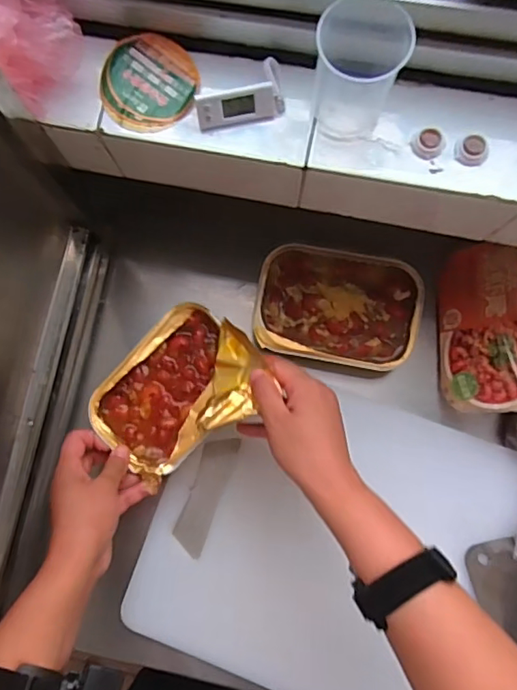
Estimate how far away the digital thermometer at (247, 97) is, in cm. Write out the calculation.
Edge pixels: (194, 103), (280, 87)
Physical size ~ 6.0 cm
Size in the image = sqrt((280 - 194)**2 + (103 - 87)**2) = 87 px
Focal length ~ 540 px
Distance = focal length * physical size / size in the image = 540 * 6.0 / 87 = 37.2 cm
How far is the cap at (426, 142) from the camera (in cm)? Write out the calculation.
Edge pixels: (411, 143), (445, 143)
Physical size ~ 2.3 cm
Size in the image = 445 - 411 = 34 px
Distance = focal length * physical size / size in the image = 540 * 2.3 / 34 = 36.5 cm
